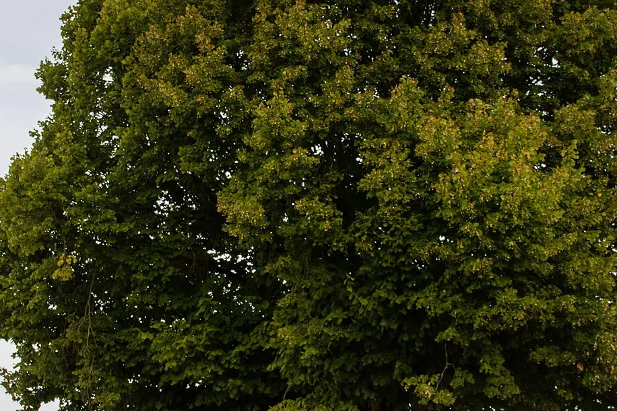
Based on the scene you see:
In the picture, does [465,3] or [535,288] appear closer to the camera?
[535,288]

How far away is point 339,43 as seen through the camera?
1520 centimetres

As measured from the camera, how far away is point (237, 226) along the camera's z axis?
14.5 metres

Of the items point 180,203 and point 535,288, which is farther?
point 180,203

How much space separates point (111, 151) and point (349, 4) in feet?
15.3

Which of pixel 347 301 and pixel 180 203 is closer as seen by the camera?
pixel 347 301

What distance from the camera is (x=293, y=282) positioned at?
14.9 metres

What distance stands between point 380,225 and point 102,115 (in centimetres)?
593

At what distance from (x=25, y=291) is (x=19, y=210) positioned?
1.31 metres

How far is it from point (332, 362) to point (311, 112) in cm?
366

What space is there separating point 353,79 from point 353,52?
98 cm

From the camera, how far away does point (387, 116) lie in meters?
14.5

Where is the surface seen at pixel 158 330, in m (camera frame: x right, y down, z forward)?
(-2.35, 1.96, 15.85)

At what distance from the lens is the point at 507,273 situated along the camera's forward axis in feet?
45.0

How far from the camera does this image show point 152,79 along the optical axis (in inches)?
639

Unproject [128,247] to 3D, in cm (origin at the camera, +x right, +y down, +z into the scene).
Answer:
(-292, 68, 1642)

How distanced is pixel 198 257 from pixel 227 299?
107cm

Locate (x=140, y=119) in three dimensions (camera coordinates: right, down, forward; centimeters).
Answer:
(-271, -139, 1635)

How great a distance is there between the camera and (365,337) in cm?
1484

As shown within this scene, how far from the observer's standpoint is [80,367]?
53.5 ft

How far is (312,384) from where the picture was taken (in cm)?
1490
